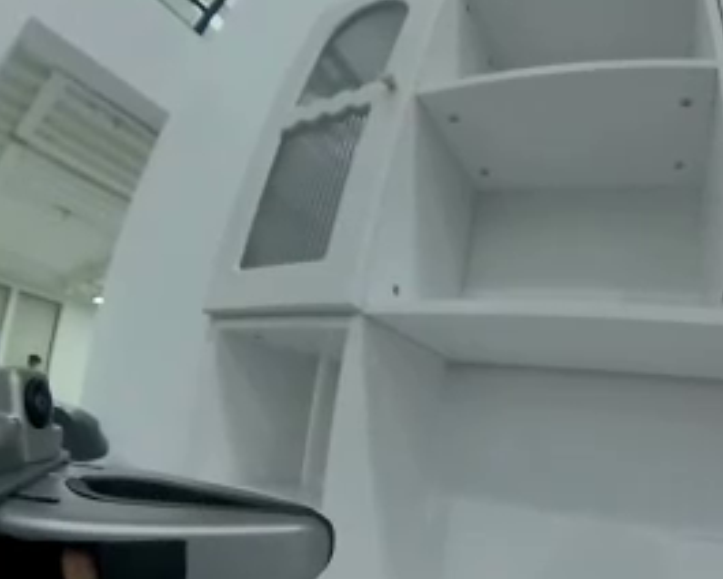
What's the z-distance of the point at (170,170) from the camera? Answer: 185.0 centimeters
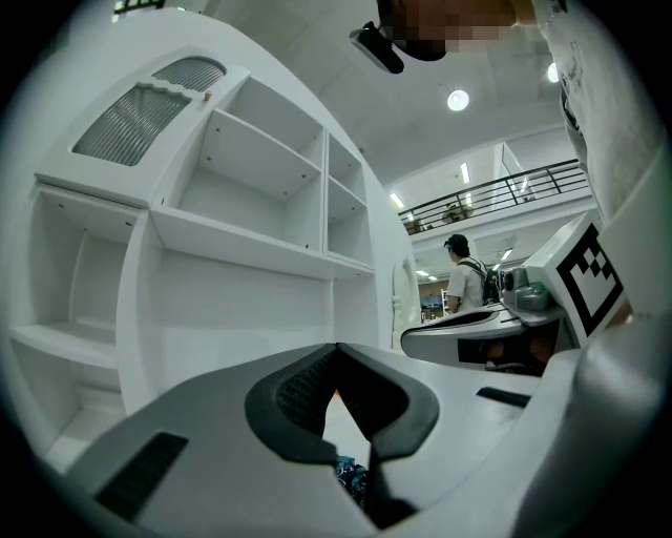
What's the z-distance of the point at (389,327) from the camera? Answer: 121.2 centimeters
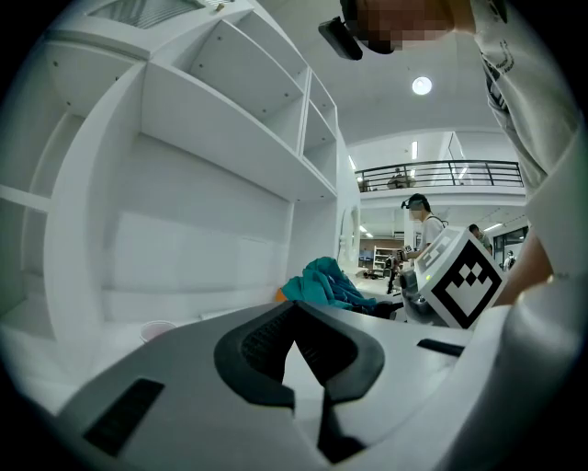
What's the z-distance of the umbrella seen at (323,283) from the camera? Answer: 13.3 centimeters
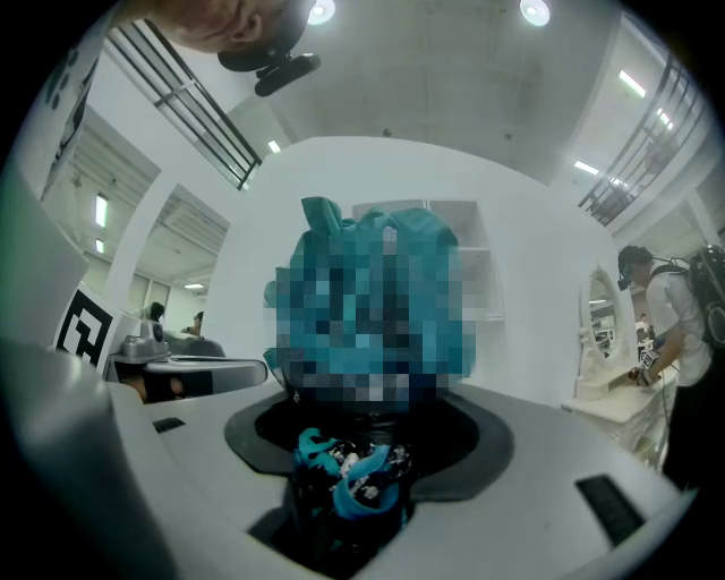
What's the z-distance of the point at (261,308) from the camera? Answer: 114.1 centimeters
